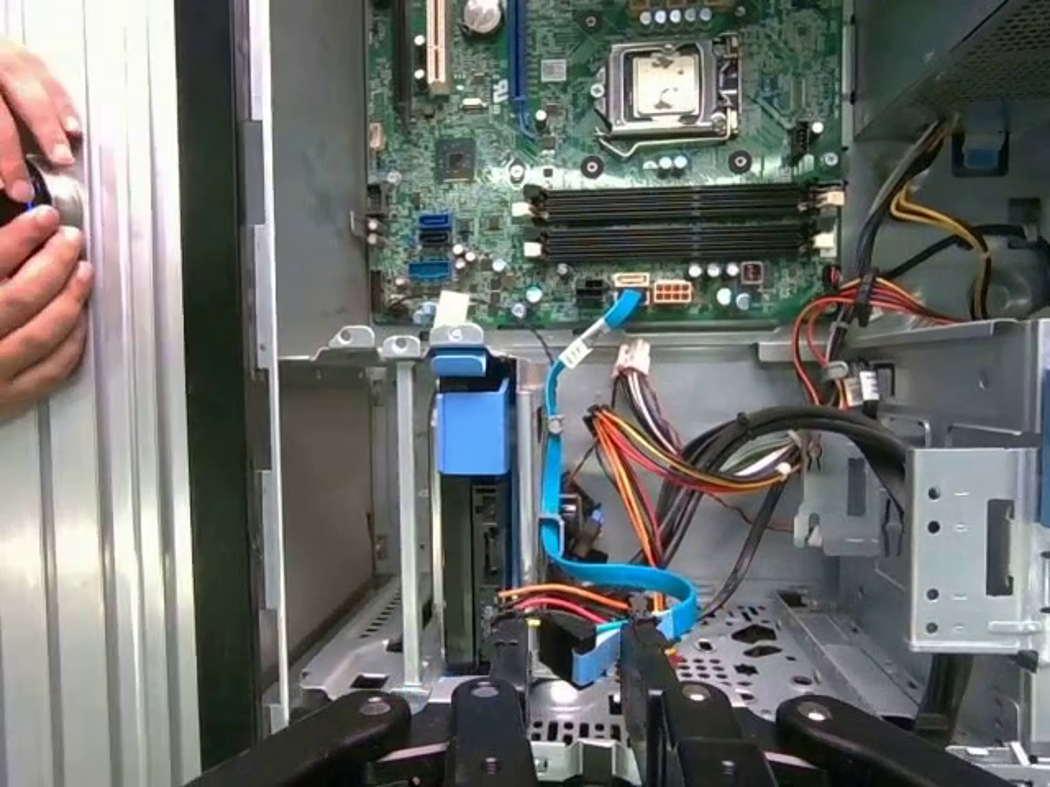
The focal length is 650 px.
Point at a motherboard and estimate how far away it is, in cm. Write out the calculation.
Pixel: (575, 151)
Edge pixels: (369, 163), (842, 163)
Size in pixels = 842 - 369 = 473 px
True size ~ 24.8 cm
Depth = focal length * true size / size in pixels = 650 * 24.8 / 473 = 34.1 cm
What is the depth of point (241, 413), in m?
0.200
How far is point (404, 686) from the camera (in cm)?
21.9
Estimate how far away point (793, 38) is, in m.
0.329
